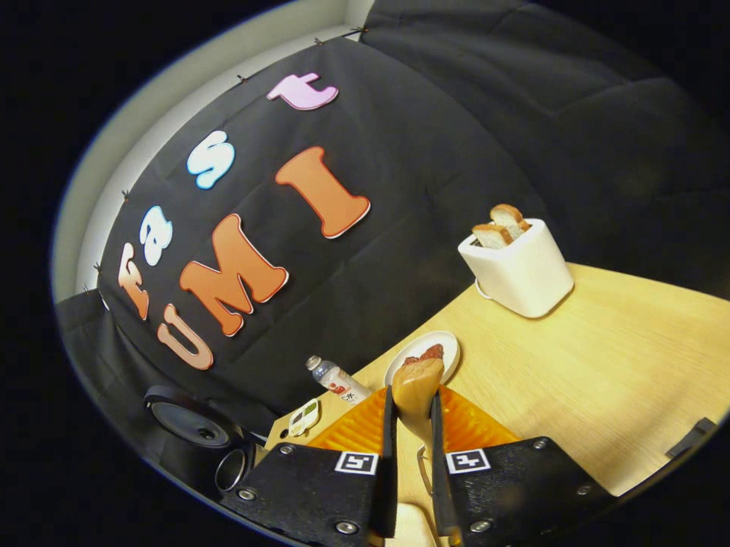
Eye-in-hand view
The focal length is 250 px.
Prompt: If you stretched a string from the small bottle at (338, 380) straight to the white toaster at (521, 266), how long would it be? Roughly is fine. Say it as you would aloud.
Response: seventeen inches

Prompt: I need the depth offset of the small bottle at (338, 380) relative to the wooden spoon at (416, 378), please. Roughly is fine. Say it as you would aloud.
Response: fifteen inches

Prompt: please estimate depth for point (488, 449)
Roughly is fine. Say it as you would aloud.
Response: two inches

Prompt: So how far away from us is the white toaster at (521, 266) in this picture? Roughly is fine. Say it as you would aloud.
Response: twelve inches

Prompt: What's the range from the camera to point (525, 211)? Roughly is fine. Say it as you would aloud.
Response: twenty-five inches

